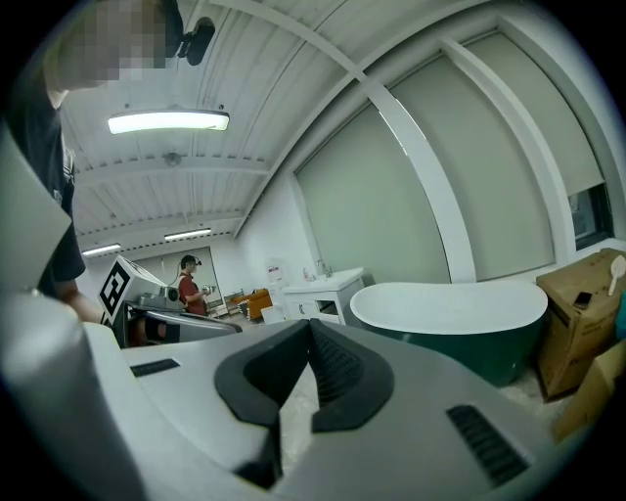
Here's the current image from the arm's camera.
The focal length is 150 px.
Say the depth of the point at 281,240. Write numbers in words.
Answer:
two hundred sixty-six centimetres
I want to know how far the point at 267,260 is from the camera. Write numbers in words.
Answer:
two hundred seventy-four centimetres
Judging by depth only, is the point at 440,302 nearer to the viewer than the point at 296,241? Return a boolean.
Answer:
true
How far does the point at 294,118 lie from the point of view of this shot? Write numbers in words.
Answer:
one hundred fifty-six centimetres
